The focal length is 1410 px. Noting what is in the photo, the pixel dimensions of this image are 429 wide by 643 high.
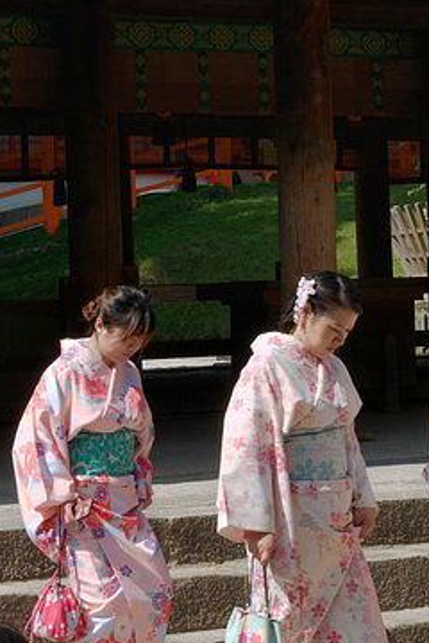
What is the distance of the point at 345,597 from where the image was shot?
14.1 ft

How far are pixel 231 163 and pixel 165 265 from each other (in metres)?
8.68

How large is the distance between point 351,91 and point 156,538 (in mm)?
5602

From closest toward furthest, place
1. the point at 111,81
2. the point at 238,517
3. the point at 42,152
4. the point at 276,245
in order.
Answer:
the point at 238,517 < the point at 111,81 < the point at 42,152 < the point at 276,245

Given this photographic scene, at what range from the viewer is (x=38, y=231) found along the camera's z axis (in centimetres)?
2372

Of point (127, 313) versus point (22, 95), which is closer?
point (127, 313)

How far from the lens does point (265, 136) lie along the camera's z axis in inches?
468

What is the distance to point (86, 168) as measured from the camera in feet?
30.9

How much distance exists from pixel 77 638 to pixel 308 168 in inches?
133

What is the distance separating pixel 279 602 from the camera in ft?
13.8

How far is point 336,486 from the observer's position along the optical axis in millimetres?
4294

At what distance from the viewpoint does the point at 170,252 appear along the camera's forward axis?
21.4 m

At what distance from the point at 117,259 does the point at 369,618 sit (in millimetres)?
5316

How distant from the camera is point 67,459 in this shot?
4.78 m

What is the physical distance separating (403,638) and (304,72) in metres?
3.28

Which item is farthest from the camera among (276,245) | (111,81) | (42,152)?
(276,245)

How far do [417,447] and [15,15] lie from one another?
4056 millimetres

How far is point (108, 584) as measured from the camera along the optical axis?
4.77 metres

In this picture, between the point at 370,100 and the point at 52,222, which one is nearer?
the point at 370,100

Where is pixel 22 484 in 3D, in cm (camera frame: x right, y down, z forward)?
(-64, 55, 478)

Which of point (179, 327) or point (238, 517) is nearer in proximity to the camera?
point (238, 517)

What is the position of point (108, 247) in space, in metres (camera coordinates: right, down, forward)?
(-0.71, -0.50, 9.41)

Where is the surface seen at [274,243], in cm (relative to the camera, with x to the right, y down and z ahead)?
(92, -120, 2161)
